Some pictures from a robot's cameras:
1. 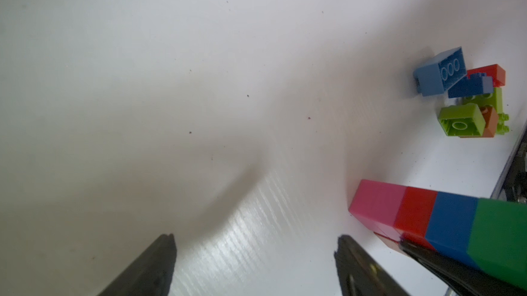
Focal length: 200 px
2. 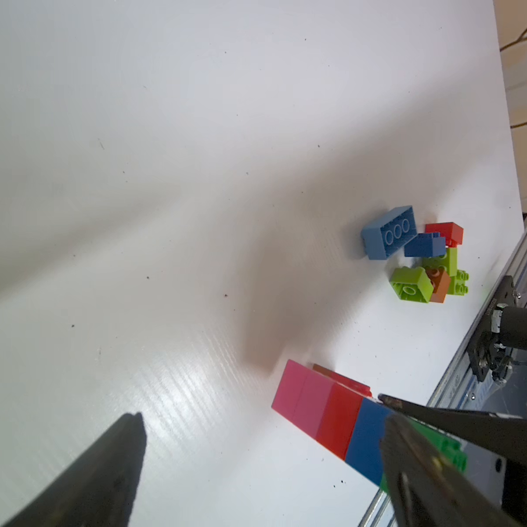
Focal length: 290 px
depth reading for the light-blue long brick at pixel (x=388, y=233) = 29 centimeters
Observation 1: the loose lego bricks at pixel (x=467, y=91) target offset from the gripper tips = right by 26 centimeters, then up by 2 centimeters, then forward by 18 centimeters
